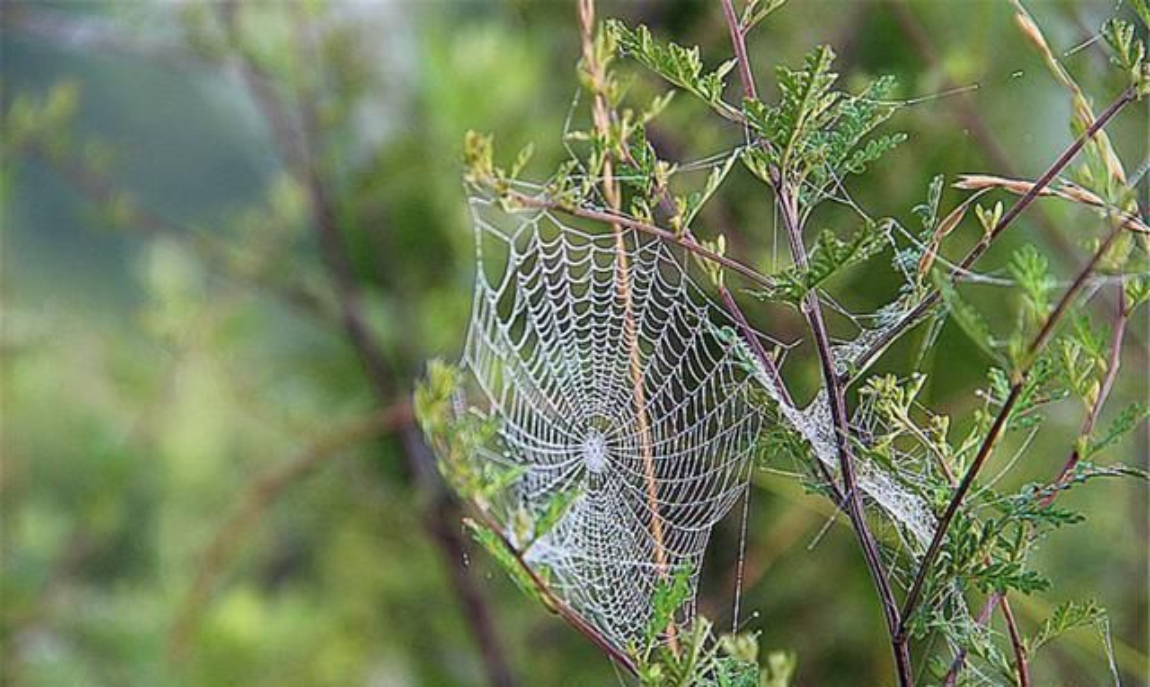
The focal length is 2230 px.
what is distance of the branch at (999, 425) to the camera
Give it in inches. It's 30.0 in away.
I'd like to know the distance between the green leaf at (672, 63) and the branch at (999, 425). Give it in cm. Best guess: 17.7 cm.
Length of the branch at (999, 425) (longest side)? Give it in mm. Best guess, 152 mm.
